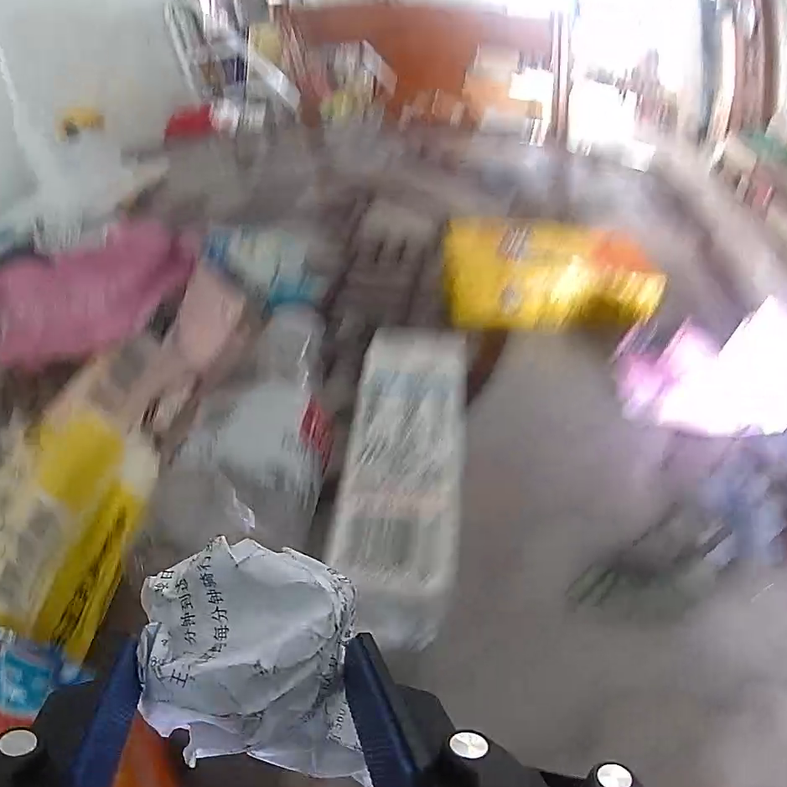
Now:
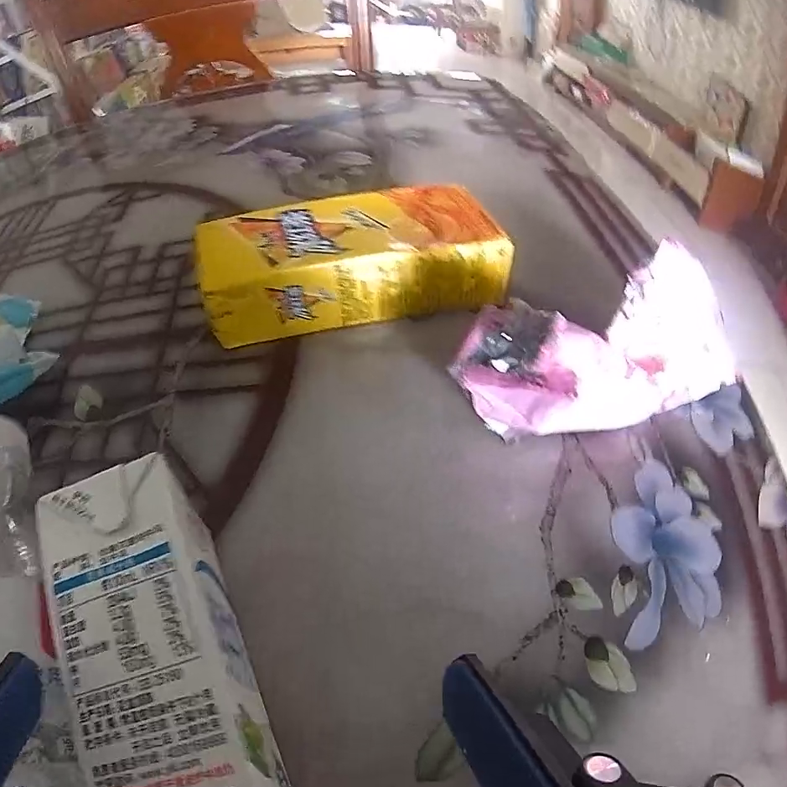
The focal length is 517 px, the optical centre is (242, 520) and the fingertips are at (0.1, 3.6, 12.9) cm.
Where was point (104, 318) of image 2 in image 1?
[361, 270]
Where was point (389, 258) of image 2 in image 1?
[577, 281]
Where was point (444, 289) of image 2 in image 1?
[607, 315]
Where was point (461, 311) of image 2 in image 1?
[615, 332]
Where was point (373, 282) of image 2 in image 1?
[564, 295]
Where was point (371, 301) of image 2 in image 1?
[560, 309]
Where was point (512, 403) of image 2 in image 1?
[644, 389]
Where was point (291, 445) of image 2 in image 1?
[498, 388]
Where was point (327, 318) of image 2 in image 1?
[529, 312]
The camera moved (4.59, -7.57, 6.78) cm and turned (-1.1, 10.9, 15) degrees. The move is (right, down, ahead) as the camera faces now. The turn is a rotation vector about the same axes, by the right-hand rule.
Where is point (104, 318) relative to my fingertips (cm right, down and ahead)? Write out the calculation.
Same point in image 1: (361, 270)
Lens distortion: too large to triangulate
Depth ≈ 25.0 cm
Right of the camera ≈ -7.2 cm
Down from the camera ≈ -10.6 cm
From the fingertips = (right, down, depth) - fingertips = (-7.2, -10.6, 25.0) - (0.1, 3.6, 12.9) = (-7.3, -14.2, 12.1) cm
Between the fingers? no
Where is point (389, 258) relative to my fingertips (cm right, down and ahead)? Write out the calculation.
Same point in image 1: (577, 281)
Lens distortion: too large to triangulate
Depth ≈ 18.1 cm
Right of the camera ≈ 5.9 cm
Down from the camera ≈ -10.4 cm
From the fingertips = (right, down, depth) - fingertips = (5.9, -10.4, 18.1) - (0.1, 3.6, 12.9) = (5.8, -14.0, 5.2) cm
Between the fingers? no
